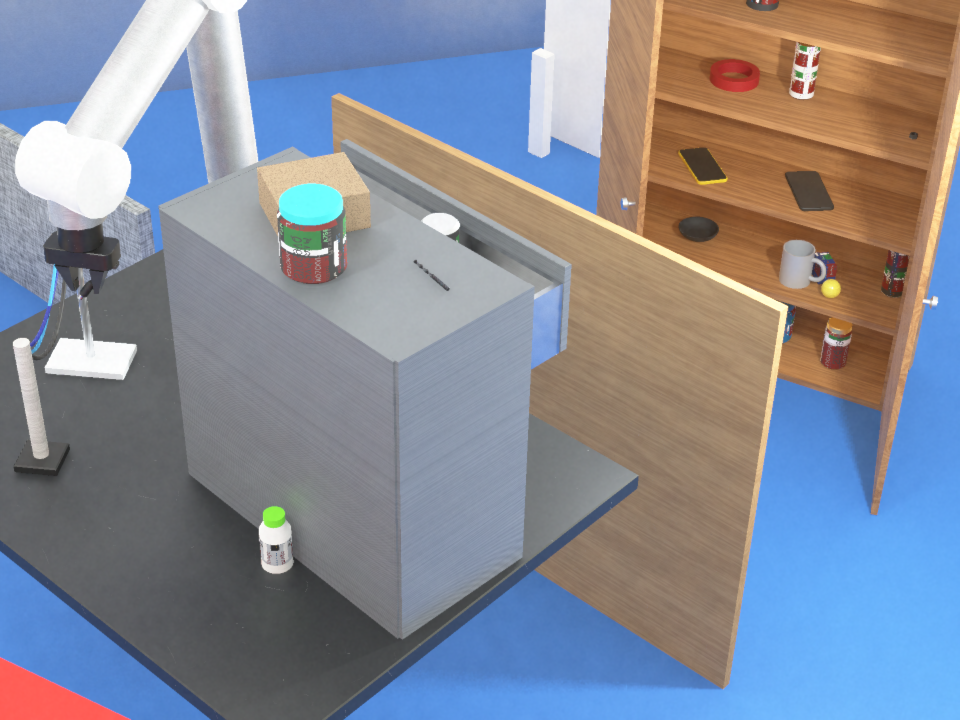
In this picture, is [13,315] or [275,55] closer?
[13,315]

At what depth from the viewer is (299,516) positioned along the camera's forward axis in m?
2.320

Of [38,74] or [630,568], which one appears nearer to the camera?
[630,568]

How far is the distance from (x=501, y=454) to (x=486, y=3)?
3144 millimetres

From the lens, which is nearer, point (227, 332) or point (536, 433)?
point (227, 332)

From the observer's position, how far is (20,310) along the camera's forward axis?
410.9 centimetres

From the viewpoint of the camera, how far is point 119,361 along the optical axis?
2.713 meters

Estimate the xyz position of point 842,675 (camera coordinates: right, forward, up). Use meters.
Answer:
(0.687, 3.211, -0.598)

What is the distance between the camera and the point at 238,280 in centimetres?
216.7

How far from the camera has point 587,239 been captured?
9.452 feet

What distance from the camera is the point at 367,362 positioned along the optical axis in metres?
2.024

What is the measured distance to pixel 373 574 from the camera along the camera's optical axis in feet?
7.335

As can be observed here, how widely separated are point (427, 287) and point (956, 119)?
51.99 inches

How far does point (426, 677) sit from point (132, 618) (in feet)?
3.309

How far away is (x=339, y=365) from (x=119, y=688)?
4.379 ft

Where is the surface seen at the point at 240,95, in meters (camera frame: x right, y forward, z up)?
(-0.342, 2.419, 0.378)

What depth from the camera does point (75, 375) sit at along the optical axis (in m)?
2.703
